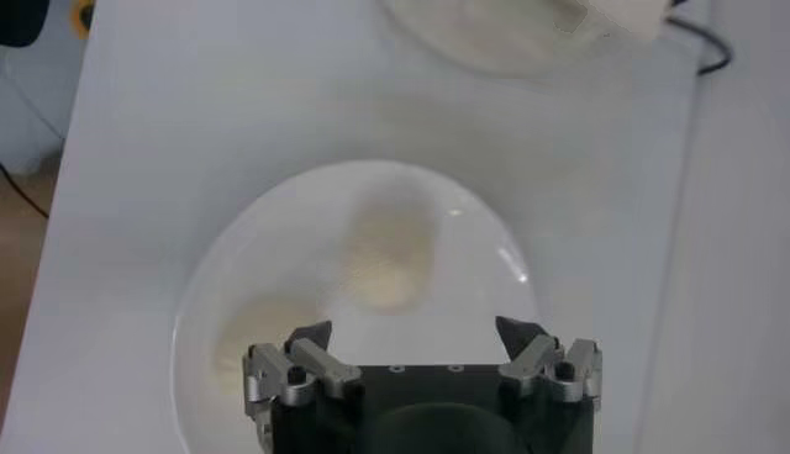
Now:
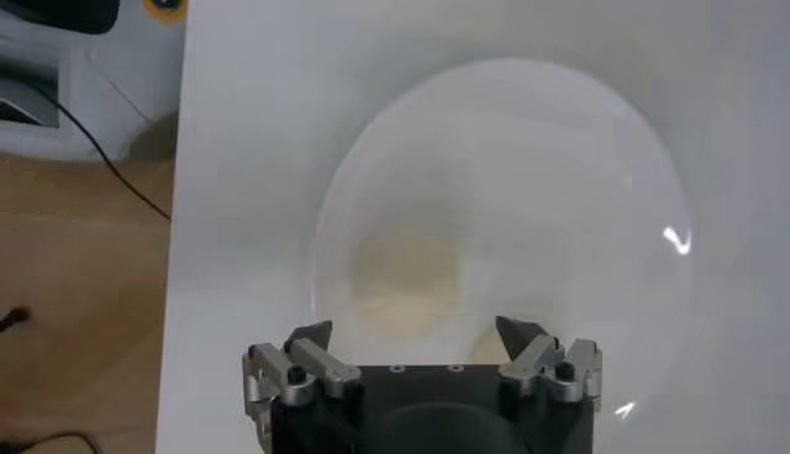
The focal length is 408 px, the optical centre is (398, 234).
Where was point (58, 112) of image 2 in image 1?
out of view
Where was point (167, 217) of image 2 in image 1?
hidden
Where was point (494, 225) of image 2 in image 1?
[362, 302]
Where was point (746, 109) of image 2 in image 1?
[594, 213]
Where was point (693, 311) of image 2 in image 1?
hidden
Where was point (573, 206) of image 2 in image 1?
[437, 289]
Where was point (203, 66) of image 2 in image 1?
[89, 136]
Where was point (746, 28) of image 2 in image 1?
[596, 147]
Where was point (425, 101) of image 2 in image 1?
[301, 190]
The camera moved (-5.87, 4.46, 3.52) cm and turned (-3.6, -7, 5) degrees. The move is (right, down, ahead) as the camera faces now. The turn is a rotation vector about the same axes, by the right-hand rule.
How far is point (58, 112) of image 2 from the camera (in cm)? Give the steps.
In image 1: out of view, so can't triangulate
Depth by eye: about 70.3 cm
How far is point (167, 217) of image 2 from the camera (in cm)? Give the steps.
In image 1: hidden, so can't triangulate
Depth by eye: about 91.6 cm
